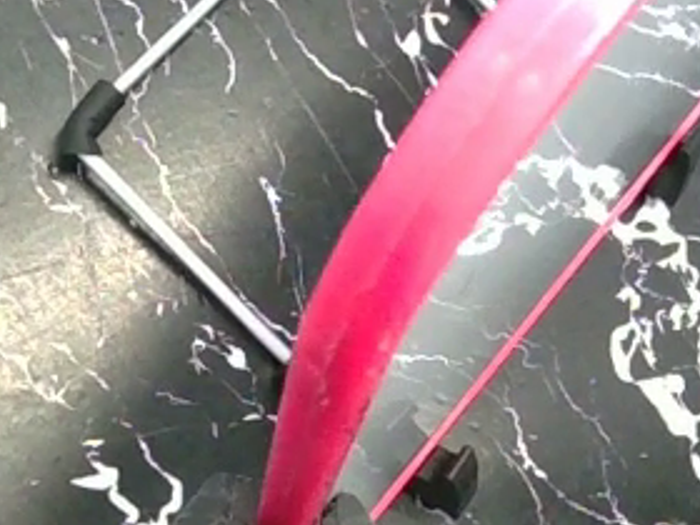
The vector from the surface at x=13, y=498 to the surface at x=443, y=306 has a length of 15 cm.
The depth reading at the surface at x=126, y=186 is 34 cm.
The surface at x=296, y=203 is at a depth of 36 cm.
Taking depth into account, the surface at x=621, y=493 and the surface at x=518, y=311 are 8 cm apart.
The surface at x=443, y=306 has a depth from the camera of 37 cm.
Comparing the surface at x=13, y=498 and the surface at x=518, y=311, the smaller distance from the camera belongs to the surface at x=13, y=498.
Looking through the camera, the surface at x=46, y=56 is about 34 cm away.
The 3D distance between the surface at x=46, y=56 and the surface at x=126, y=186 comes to 5 cm.
